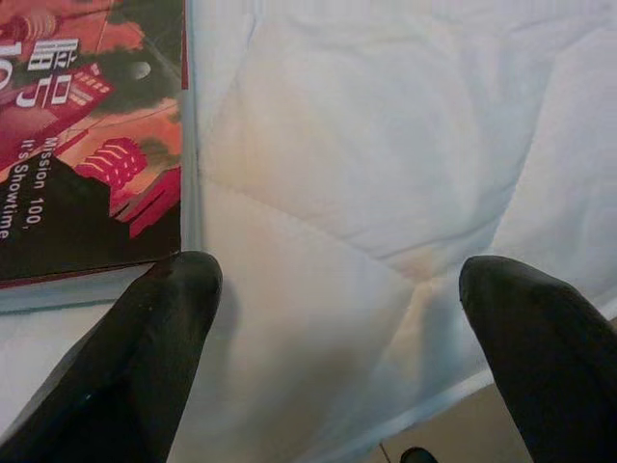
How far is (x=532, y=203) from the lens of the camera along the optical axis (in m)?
0.144

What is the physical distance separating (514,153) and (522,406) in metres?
0.100

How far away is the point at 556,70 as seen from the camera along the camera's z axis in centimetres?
15.7

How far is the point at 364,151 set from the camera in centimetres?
13.8

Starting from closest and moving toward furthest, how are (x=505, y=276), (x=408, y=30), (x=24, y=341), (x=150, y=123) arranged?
(x=505, y=276) < (x=24, y=341) < (x=150, y=123) < (x=408, y=30)

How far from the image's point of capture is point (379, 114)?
14.3 centimetres

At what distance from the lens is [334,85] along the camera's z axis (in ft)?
0.477

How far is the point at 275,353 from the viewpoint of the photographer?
11.9 centimetres

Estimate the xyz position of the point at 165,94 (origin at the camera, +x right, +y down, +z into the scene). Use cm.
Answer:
(-5.0, -4.7, 13.5)

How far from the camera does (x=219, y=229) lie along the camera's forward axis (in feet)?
0.406

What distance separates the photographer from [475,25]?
161mm

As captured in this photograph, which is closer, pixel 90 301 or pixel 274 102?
pixel 90 301

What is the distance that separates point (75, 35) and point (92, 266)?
0.313ft

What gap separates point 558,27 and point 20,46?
8.31 inches

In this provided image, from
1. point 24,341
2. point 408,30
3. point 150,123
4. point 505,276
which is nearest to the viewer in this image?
point 505,276

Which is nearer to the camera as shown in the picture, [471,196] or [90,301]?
[90,301]

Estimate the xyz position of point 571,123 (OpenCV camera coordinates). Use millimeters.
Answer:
(101, -41, 151)

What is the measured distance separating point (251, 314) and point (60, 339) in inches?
2.10

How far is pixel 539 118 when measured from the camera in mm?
150

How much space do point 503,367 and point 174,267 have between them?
0.242ft

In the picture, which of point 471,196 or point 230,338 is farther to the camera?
point 471,196

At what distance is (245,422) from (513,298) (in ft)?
0.274

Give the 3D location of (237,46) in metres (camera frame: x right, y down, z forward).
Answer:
(-0.028, -0.070, 0.150)
